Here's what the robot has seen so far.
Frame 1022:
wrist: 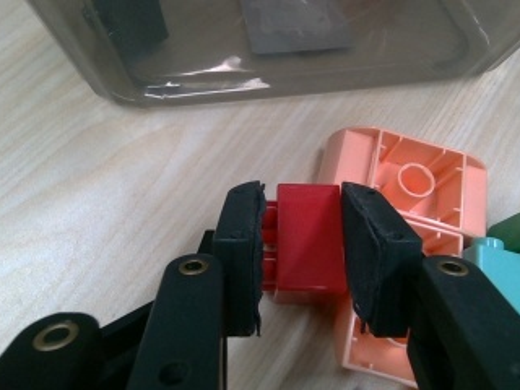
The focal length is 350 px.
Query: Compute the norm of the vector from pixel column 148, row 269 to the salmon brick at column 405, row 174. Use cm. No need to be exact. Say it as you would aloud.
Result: ten centimetres
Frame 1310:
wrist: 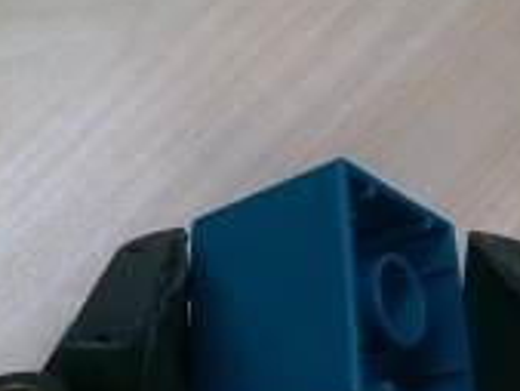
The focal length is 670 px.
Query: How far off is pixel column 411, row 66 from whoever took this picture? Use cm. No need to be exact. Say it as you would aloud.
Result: thirteen centimetres
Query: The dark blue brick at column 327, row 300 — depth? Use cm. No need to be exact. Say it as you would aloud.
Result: eight centimetres
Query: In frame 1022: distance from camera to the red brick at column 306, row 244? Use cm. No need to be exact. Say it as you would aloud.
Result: nine centimetres
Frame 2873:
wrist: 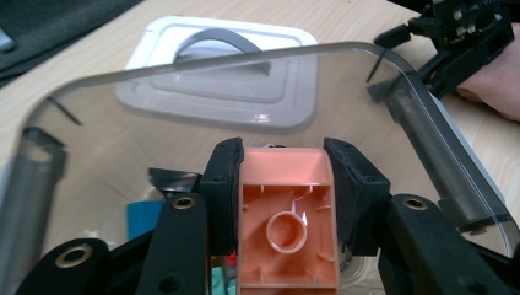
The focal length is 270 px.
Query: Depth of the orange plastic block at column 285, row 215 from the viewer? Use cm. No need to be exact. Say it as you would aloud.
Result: nine centimetres
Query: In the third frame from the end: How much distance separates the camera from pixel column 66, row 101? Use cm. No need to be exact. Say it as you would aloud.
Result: fifteen centimetres
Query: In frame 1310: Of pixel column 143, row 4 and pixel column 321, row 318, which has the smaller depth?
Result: pixel column 321, row 318
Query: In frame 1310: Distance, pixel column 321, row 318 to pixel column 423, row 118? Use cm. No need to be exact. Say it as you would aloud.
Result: six centimetres
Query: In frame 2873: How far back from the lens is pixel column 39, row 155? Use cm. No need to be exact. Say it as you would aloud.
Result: fifteen centimetres
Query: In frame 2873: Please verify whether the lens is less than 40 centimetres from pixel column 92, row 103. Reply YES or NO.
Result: YES
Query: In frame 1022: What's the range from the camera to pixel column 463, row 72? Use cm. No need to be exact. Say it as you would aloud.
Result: sixteen centimetres
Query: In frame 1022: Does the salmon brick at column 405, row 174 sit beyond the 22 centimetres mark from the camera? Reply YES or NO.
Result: NO
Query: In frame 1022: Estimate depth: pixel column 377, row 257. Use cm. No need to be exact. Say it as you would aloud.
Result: seven centimetres
